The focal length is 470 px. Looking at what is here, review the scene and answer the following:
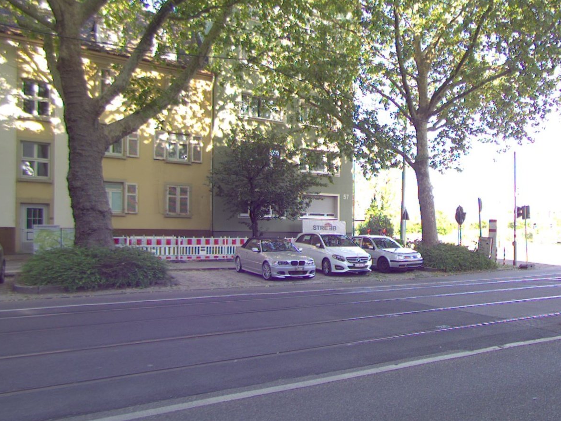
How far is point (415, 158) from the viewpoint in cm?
2206

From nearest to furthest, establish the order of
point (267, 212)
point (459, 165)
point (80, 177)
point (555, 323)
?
1. point (555, 323)
2. point (80, 177)
3. point (459, 165)
4. point (267, 212)

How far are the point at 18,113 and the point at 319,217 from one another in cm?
1671

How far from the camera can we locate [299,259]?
1555 cm

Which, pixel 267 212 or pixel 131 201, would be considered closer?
pixel 131 201

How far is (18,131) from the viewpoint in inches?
960

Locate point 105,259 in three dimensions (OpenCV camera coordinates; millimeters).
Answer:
(-4696, 1295, 13469)

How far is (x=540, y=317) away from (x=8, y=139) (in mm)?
24498

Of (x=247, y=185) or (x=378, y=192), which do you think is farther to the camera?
(x=378, y=192)

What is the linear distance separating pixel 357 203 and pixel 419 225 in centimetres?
4706

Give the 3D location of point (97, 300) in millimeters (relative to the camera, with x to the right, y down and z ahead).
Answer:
(-3624, 1744, 9926)

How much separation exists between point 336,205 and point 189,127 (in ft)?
34.7

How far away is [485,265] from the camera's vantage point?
64.9 feet

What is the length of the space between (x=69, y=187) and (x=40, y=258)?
2112 millimetres

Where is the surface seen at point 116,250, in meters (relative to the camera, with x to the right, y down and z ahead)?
(-4.66, 1.11, 14.25)

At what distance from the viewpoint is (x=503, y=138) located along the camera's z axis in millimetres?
28118

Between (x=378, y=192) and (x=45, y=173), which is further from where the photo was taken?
(x=378, y=192)

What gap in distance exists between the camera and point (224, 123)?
93.5 feet

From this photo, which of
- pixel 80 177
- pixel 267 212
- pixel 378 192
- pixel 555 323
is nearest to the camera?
pixel 555 323

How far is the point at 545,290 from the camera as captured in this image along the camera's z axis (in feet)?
35.4

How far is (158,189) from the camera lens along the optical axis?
2724 centimetres

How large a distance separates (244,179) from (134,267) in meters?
12.7

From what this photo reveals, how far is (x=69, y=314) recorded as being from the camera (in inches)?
324
